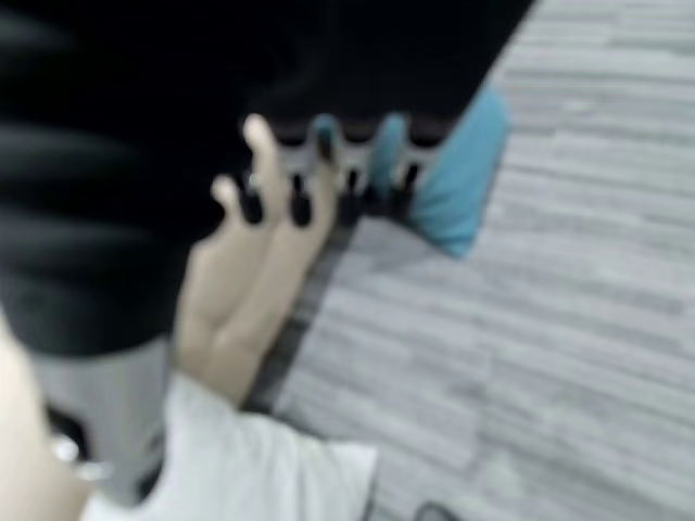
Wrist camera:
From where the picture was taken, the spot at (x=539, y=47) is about 779 millimeters away.
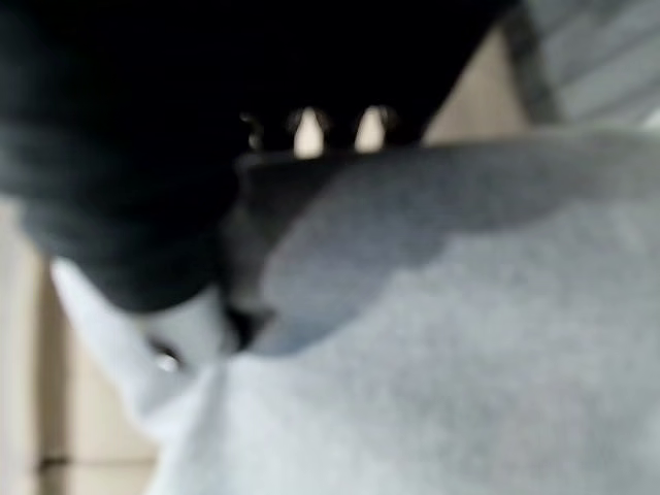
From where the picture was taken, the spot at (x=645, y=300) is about 91 millimeters away.
